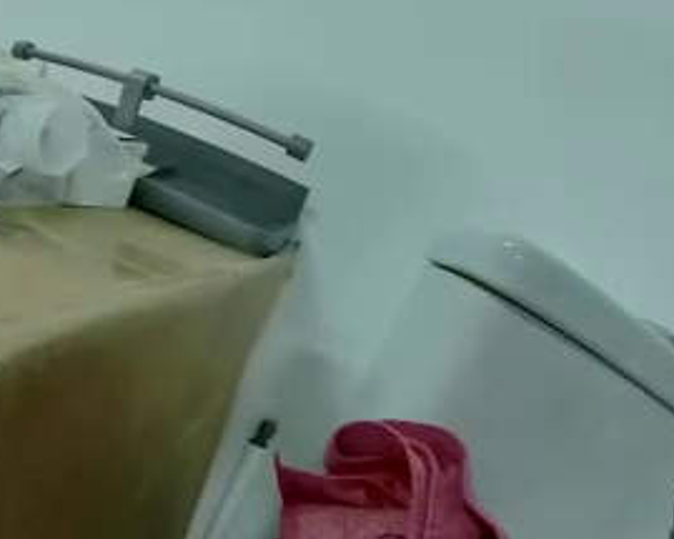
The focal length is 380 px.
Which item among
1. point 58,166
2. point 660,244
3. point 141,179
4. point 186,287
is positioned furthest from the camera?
point 660,244

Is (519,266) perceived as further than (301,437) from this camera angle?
No

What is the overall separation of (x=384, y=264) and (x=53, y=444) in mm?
319

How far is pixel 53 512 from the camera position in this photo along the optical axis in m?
0.08

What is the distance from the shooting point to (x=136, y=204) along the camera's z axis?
27.8 cm

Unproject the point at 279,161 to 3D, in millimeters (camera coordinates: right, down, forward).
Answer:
(-54, -102, 366)

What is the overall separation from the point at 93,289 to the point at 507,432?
17.3 centimetres

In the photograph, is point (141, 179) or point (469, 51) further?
point (469, 51)

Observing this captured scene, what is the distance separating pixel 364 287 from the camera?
14.59 inches

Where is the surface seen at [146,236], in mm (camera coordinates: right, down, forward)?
(-100, -20, 196)

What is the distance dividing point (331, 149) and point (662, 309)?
401 millimetres

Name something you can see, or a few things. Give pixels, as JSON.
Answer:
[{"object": "cloth", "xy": [374, 505]}]

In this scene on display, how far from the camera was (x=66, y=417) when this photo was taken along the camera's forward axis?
7.6 cm

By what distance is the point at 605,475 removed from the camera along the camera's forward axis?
5.97 inches

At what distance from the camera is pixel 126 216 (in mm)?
235

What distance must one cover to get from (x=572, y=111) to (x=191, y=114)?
1.214ft

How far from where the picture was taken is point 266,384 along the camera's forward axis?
382 millimetres

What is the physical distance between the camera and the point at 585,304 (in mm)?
146
